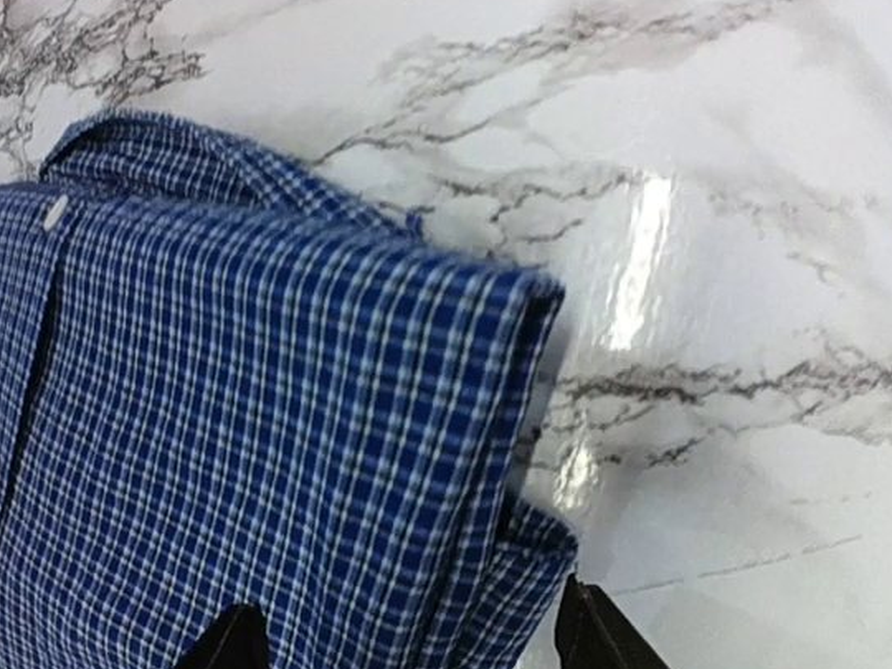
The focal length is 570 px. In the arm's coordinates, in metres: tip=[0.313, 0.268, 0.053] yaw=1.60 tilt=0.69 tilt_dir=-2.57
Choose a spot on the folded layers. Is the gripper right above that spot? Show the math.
Folded layers: pixel (243, 431)
Going straight down, the gripper lands at: (410, 621)
Gap right in the picture ~ -0.041 m
Gap up in the picture ~ 0.036 m
Picture right, in the arm's axes = (cos(yaw), sin(yaw)) = (cos(1.60), sin(1.60)) = (-0.029, 1.000)
Picture up, in the arm's axes = (-sin(yaw), cos(yaw)) = (-1.000, -0.029)
Move = gap right * picture right + gap up * picture up = -0.041 * (-0.029, 1.000) + 0.036 * (-1.000, -0.029) = (-0.035, -0.042) m
Target = tip + move = (0.313, 0.268) + (-0.035, -0.042) = (0.278, 0.226) m
Length of the move = sqrt((-0.035)**2 + (-0.042)**2) = 0.055 m
Lined up (within 0.02 m)? 0.055 >= 0.02, so no
